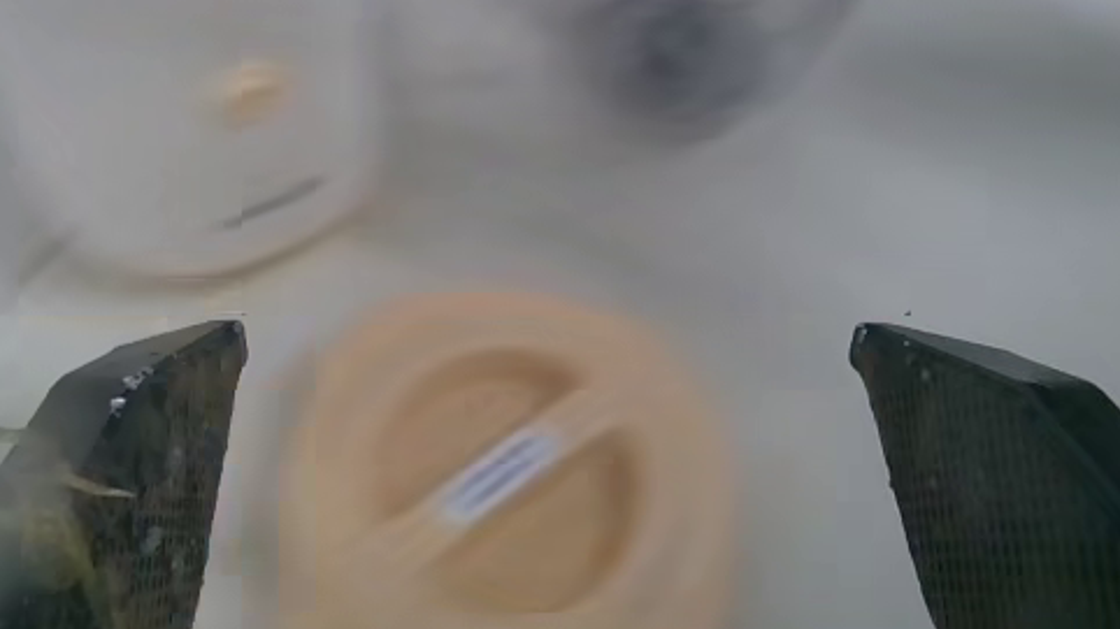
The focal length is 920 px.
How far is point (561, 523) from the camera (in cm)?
25.7
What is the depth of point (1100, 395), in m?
0.071
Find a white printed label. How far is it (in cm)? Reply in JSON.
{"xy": [528, 451], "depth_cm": 26.1}
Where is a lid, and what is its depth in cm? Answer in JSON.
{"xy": [507, 511], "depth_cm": 25.5}
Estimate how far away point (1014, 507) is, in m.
0.072
